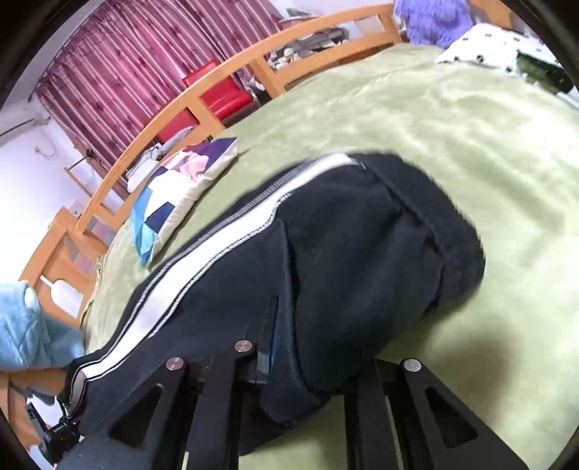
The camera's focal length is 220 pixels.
hey which is further back, the spot at pixel (252, 165) or the wooden bed rail @ (206, 120) The farther one is the wooden bed rail @ (206, 120).
the depth at the spot at pixel (236, 120) in cm? It's about 131.9 cm away.
Could you estimate how far the patchwork pillow @ (177, 195) is from the camera in cm? The patchwork pillow @ (177, 195) sits about 42.5 cm away.
